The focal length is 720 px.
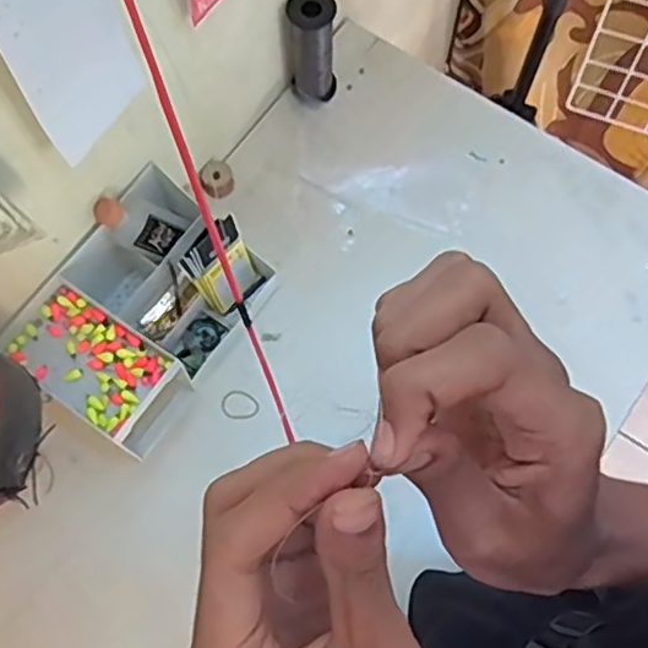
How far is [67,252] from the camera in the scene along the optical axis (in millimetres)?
641

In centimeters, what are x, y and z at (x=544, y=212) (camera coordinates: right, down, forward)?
(22.8, -11.4, 76.6)

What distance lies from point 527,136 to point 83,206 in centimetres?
46.8

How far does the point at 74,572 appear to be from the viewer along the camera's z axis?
63.8cm

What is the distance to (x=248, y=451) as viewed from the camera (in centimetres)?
69.9

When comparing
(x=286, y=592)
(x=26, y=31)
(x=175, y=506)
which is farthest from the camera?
(x=175, y=506)

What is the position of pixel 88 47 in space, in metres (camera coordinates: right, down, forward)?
(-0.160, -0.187, 0.504)

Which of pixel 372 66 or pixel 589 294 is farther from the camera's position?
pixel 372 66

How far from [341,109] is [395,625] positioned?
700 mm

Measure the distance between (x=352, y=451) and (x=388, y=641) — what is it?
5.7cm

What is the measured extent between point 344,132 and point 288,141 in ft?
0.207

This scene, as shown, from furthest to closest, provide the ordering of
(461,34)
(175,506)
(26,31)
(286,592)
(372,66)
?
(461,34) > (372,66) > (175,506) > (26,31) > (286,592)

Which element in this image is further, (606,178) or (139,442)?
(606,178)

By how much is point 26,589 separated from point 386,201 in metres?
0.522

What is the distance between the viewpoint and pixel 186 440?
27.11 inches

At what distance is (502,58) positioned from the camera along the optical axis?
1147mm

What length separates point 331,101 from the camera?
826 mm

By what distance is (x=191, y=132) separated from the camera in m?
0.743

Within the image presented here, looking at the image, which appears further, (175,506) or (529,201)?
(529,201)

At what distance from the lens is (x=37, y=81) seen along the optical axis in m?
0.479

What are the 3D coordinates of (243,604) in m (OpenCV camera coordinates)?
(-0.023, 0.078, 0.197)

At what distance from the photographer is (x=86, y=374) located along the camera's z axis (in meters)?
0.631
